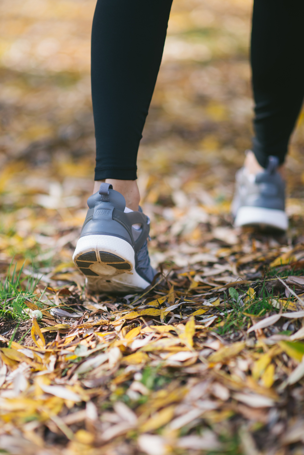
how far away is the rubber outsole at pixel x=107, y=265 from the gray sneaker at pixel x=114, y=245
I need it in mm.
roughly 47 millimeters

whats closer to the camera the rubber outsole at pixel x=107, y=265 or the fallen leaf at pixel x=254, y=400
the fallen leaf

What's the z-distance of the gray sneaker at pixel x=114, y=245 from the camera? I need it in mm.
roughly 635 millimeters

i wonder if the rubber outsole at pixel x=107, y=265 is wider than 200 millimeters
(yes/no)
no

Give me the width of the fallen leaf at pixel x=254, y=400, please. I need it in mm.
roughly 16 millimeters

